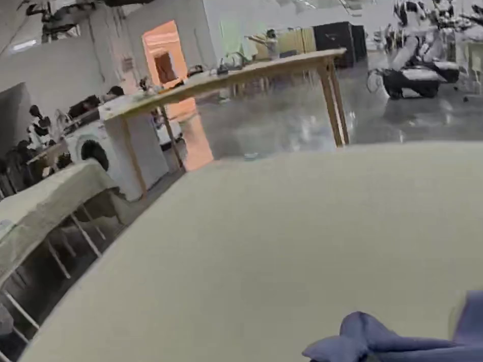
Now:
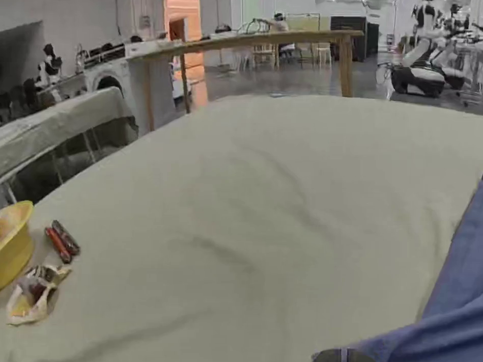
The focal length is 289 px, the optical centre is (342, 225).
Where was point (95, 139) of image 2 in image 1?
[85, 212]
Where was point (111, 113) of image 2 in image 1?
[93, 189]
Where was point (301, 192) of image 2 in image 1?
out of view
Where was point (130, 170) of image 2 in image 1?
[95, 315]
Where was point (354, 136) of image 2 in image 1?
[334, 236]
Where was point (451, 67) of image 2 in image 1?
[444, 59]
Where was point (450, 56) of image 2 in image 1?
[441, 47]
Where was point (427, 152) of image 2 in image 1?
[428, 257]
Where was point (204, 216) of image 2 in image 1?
out of view
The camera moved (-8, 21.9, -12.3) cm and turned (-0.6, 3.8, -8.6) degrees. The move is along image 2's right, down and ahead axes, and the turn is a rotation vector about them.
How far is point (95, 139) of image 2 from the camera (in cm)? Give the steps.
Same point in image 1: (85, 212)
Lens distortion: too large to triangulate
Depth ≈ 128.9 cm
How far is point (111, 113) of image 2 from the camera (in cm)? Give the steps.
Same point in image 1: (93, 189)
Lens distortion: too large to triangulate
Depth ≈ 123.8 cm
